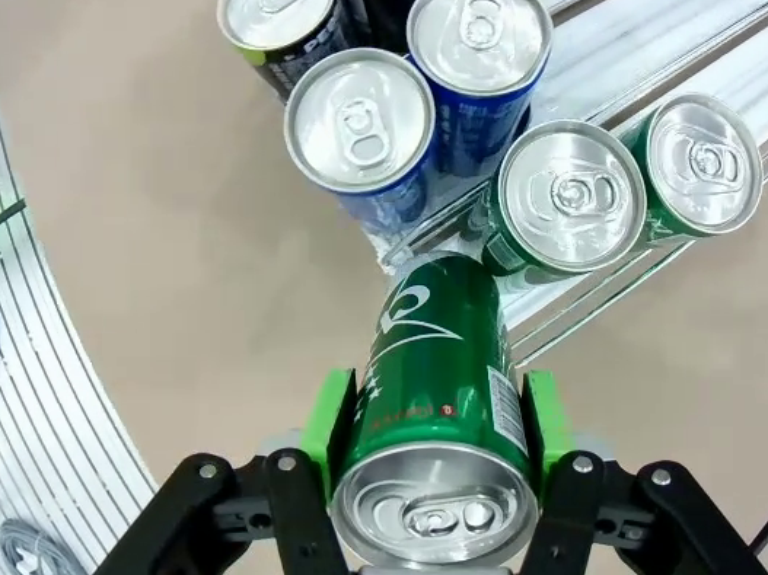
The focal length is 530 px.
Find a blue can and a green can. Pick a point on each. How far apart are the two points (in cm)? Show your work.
Blue can: pixel (480, 32), depth ≈ 17.6 cm
Green can: pixel (435, 491), depth ≈ 10.5 cm
Difference across the image ≈ 13.1 cm
Depth difference = 17.6 − 10.5 = 7.1 cm
Distance = √(difference across the image² + depth difference²) = √(13.1² + 7.1²) = 14.9 cm
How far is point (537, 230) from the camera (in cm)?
17.1
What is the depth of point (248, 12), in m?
0.197
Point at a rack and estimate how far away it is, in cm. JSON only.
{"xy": [668, 6], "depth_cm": 31.0}
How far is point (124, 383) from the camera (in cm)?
31.5
